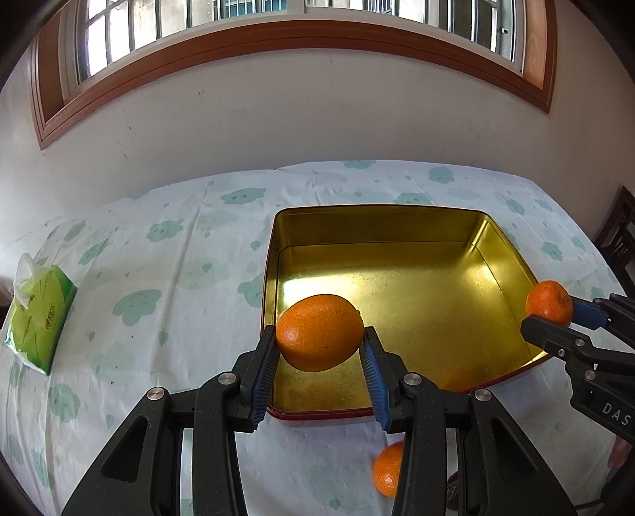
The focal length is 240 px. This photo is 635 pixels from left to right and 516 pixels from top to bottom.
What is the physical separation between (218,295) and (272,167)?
15.25 inches

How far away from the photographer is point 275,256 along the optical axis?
0.712ft

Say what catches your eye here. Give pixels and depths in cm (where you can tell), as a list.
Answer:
- shallow red toffee tin (397, 238): 25.3 cm
- cloud-print tablecloth (167, 286): 22.1 cm
- green tissue pack (40, 314)

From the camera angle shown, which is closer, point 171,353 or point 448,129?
point 171,353

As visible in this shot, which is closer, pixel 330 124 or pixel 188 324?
pixel 188 324

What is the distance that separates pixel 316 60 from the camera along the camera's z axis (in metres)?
0.351

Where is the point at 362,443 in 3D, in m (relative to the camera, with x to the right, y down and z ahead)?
(0.029, 0.117, 0.131)

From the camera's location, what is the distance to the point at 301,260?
24.3 cm

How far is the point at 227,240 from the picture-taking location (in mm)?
268

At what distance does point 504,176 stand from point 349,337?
595mm

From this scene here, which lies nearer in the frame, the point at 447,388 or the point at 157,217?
the point at 447,388

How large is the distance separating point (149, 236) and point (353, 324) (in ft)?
1.035

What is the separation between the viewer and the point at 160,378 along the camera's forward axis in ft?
0.510

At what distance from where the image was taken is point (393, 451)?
10.9cm

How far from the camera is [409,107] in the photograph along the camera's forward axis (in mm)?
437

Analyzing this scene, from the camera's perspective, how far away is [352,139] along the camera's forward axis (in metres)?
0.485

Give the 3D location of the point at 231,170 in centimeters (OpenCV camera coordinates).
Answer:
(-20.0, -22.3, 49.6)
